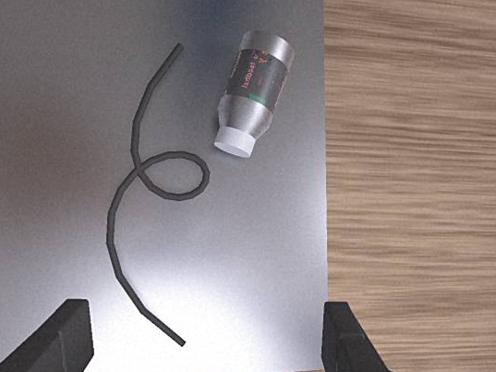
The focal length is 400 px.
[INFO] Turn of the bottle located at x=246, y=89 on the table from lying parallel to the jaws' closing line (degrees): 71
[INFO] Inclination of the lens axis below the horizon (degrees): 79
